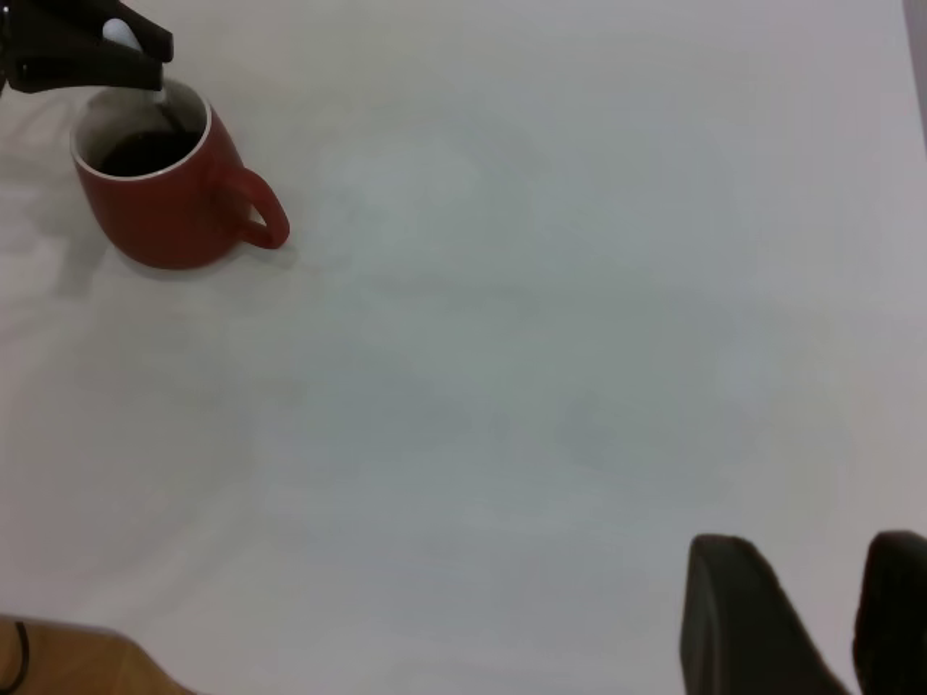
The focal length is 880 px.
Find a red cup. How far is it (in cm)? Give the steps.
Pixel: (175, 217)
Edge pixels: (104, 231), (230, 139)
Span in the image = sqrt((230 - 104)^2 + (231 - 139)^2) = 156 px
Real span ≈ 9.7 cm
Depth = focal length * real span / span in the image = 880 * 9.7 / 156 = 54.7 cm
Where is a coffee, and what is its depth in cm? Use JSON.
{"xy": [147, 152], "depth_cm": 54.5}
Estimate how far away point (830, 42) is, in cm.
68.3
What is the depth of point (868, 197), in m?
0.610
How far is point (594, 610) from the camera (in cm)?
47.1
